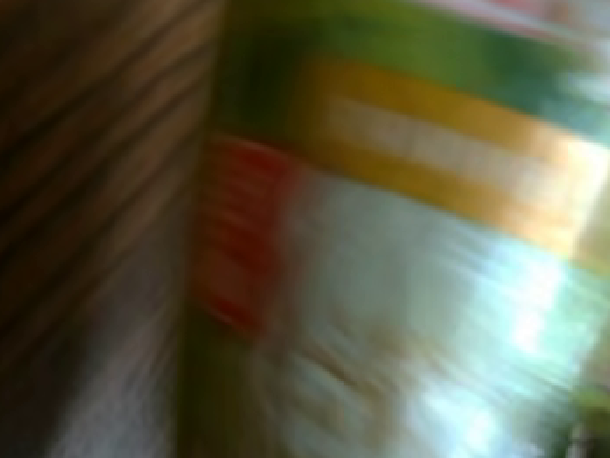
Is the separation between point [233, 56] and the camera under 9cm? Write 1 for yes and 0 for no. 0
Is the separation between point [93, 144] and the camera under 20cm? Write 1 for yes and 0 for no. 1
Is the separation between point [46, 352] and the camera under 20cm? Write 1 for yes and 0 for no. 1
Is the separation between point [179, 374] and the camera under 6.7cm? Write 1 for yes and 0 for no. 0
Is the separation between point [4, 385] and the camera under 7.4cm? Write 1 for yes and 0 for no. 0
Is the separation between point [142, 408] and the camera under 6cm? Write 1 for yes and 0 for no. 0
